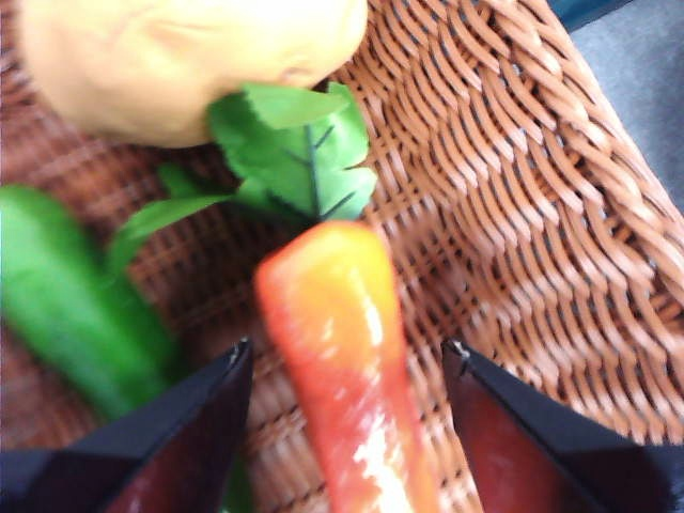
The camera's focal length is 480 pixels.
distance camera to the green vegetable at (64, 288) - 13 cm
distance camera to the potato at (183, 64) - 12 cm
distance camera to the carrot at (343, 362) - 12 cm
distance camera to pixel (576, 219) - 13 cm
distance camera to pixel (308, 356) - 12 cm
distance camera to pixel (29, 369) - 16 cm
